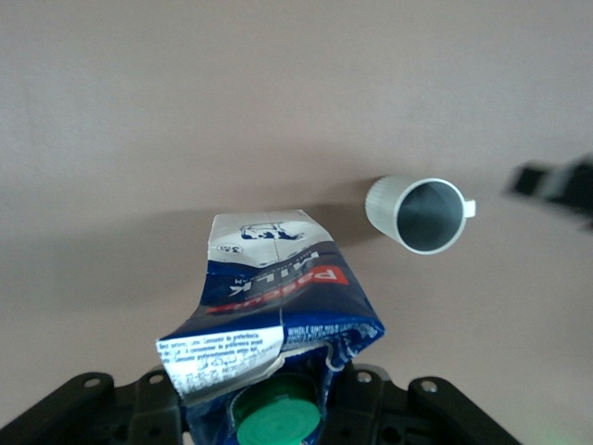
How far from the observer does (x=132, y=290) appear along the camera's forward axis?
0.425m

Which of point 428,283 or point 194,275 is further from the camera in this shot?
point 428,283

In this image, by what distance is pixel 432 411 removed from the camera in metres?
0.097

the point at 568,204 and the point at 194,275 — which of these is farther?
the point at 194,275

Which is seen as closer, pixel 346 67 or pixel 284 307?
pixel 284 307

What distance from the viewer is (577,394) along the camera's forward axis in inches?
23.05

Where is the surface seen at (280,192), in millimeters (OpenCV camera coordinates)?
(-23, -41, 434)

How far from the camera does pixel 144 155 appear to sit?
397 millimetres

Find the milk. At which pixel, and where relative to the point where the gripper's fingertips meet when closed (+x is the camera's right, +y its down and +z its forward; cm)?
(273, 297), offset (0.2, -3.9, -4.5)

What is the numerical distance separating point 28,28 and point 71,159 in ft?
0.426

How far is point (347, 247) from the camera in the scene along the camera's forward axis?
464 mm

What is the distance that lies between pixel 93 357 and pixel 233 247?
1.241 ft

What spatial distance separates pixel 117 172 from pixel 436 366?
1.645ft

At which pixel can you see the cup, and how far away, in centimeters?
(422, 213), 44.9 centimeters

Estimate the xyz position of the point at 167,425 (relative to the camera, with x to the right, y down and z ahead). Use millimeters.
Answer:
(-32, 48, 86)

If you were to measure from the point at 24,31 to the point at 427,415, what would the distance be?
18.45 inches

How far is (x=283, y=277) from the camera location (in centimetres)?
13.4

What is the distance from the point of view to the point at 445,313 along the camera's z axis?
0.511m

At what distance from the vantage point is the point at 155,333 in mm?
441
